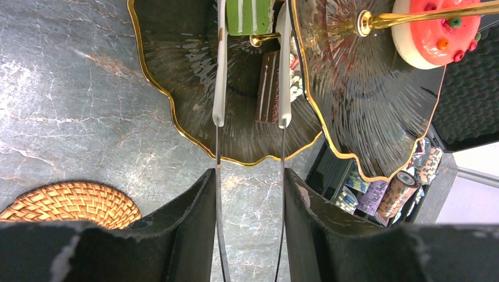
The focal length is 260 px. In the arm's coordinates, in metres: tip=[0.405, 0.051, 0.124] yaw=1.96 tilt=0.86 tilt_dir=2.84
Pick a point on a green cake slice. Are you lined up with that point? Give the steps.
Green cake slice: at (250, 13)
Where the gripper would land if lowered straight down: (196, 146)
Gap right in the picture ≈ 0.030 m
Gap up in the picture ≈ 0.097 m
Picture right, in the arm's axes = (cos(yaw), sin(yaw)) = (cos(1.96), sin(1.96)) = (-0.379, 0.925)
Picture up, in the arm's axes = (-sin(yaw), cos(yaw)) = (-0.925, -0.379)
Move = gap right × picture right + gap up × picture up = 0.030 × (-0.379, 0.925) + 0.097 × (-0.925, -0.379) = (-0.101, -0.009) m
Goal = tip + move = (0.405, 0.051) + (-0.101, -0.009) = (0.304, 0.042) m
Distance to move = √((-0.101)² + (-0.009)²) = 0.101 m
Lined up (within 0.02 m)? 0.101 ≥ 0.02, so no
